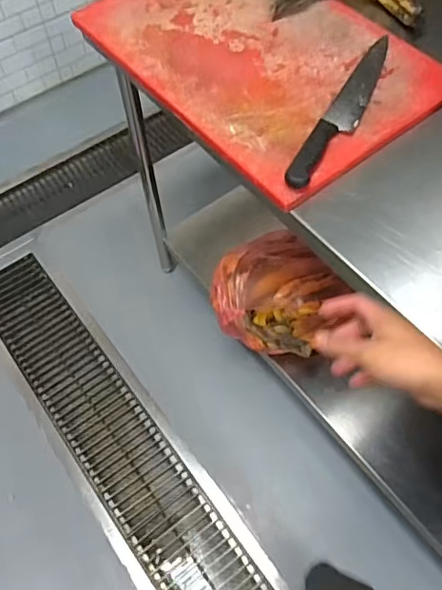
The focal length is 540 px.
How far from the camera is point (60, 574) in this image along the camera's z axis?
1.316m

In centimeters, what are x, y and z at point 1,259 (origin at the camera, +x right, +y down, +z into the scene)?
(-75.2, -12.0, 181.1)

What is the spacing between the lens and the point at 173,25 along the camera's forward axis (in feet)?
3.081

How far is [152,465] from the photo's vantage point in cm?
143.3

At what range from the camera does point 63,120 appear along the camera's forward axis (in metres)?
2.241

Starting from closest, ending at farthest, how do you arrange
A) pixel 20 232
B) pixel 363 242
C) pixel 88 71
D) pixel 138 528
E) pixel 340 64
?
pixel 363 242, pixel 340 64, pixel 138 528, pixel 20 232, pixel 88 71

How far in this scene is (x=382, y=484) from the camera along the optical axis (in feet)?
3.932

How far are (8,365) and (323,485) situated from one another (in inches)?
37.69

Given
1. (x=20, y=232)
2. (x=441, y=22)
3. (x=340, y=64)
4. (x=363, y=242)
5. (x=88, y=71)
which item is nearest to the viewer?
(x=363, y=242)

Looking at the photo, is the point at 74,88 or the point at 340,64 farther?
the point at 74,88

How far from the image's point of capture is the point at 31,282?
1728 mm

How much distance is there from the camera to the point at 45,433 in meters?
1.473

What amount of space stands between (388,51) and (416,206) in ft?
1.021

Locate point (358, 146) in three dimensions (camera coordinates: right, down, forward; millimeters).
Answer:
(197, -212, 772)

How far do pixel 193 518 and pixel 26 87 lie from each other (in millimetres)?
1668

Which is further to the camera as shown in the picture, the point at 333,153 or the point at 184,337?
the point at 184,337

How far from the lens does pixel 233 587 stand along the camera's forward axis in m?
1.309

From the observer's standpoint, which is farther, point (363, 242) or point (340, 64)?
point (340, 64)

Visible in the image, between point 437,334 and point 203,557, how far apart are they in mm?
961

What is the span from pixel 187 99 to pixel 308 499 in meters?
1.014

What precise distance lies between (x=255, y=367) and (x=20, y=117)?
144.0cm

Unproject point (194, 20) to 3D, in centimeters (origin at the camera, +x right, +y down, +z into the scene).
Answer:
(-4.8, -48.5, 94.3)

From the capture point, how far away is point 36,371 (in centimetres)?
157.8
